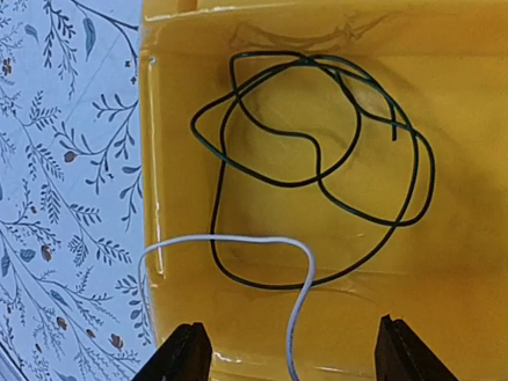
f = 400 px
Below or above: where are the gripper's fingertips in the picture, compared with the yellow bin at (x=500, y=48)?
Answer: Below.
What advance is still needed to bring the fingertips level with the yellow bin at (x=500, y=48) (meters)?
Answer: About 0.07 m.
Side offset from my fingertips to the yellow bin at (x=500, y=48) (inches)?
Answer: Right 3 in.
